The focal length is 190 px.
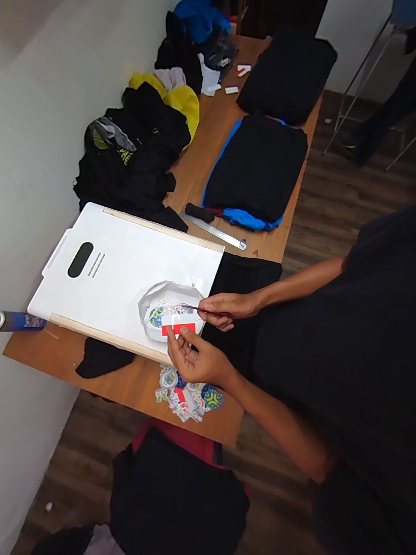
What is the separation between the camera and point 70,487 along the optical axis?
4.138 feet

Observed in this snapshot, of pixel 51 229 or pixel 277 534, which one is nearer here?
pixel 51 229

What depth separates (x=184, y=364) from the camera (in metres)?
0.341

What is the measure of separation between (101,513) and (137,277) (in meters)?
1.668

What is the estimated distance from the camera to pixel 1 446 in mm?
1185

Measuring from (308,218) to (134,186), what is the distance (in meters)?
1.553

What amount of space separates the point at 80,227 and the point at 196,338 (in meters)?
0.560

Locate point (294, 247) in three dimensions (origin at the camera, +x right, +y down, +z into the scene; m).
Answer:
(0.754, -0.259, 1.674)

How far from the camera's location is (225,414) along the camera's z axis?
661mm

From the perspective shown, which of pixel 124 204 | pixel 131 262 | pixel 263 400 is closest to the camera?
pixel 263 400

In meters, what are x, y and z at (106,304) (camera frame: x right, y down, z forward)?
(-0.308, 0.082, 0.582)

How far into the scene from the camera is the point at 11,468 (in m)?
1.188

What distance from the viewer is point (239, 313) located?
0.399 metres

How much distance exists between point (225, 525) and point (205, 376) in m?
0.886

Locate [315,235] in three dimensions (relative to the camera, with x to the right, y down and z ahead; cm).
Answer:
(95.8, -37.9, 171.4)

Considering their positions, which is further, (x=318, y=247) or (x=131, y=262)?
(x=318, y=247)

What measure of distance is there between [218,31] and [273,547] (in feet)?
9.683

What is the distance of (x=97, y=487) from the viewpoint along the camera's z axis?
1.256 m

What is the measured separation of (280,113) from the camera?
3.636 ft

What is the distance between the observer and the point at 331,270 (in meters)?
0.431

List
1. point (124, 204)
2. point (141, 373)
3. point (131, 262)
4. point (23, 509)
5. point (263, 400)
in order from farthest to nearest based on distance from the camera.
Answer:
1. point (23, 509)
2. point (124, 204)
3. point (141, 373)
4. point (131, 262)
5. point (263, 400)

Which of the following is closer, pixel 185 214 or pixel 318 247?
pixel 185 214

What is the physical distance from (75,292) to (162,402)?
0.466 m
